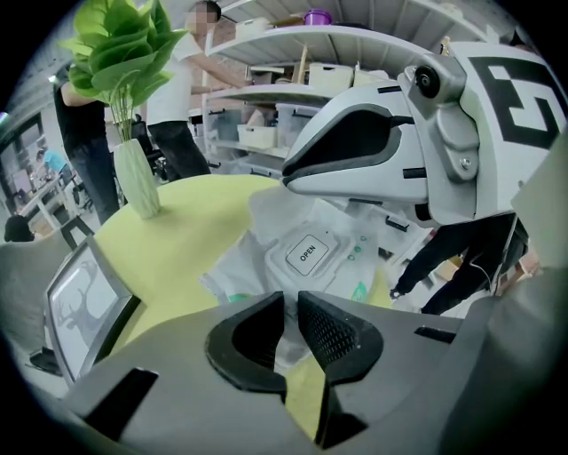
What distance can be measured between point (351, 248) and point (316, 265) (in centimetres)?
4.7

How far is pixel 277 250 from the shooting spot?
133 millimetres

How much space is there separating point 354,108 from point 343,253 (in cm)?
13.2

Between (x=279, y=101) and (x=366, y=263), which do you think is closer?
(x=366, y=263)

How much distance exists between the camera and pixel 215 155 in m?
1.133

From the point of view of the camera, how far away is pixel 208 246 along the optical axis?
0.510 ft

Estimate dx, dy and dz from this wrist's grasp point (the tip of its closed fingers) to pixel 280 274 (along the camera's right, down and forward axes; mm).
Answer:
(-13, -8, 11)

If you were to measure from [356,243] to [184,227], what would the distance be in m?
0.237

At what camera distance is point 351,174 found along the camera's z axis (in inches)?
3.07

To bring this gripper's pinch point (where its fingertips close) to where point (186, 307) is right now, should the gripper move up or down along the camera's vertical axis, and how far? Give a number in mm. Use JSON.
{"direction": "down", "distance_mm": 25}

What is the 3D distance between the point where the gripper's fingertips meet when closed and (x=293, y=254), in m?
0.032

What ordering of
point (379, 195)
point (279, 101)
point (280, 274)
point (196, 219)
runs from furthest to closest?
1. point (279, 101)
2. point (196, 219)
3. point (280, 274)
4. point (379, 195)

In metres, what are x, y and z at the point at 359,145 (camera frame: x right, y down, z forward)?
(0.059, -0.065, 0.091)

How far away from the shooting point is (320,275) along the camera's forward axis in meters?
0.123

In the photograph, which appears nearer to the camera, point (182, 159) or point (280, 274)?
point (280, 274)

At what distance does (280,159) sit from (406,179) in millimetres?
1111

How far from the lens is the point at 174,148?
61.7 cm

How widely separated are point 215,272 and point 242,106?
4.063 ft

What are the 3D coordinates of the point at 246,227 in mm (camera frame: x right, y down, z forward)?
(-59, 3, 192)

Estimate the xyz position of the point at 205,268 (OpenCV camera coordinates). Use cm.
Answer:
(-9.0, 4.8, 13.2)

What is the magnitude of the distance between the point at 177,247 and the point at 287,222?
0.480 feet

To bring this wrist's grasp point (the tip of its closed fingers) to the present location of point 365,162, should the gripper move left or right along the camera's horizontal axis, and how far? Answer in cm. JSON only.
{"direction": "right", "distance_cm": 4.1}

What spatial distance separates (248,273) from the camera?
0.115 m

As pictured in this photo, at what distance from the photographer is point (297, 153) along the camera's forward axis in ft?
0.331

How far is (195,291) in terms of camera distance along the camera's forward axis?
11.1 centimetres

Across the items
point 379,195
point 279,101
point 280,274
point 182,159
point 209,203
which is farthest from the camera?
point 279,101

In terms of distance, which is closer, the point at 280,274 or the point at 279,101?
the point at 280,274
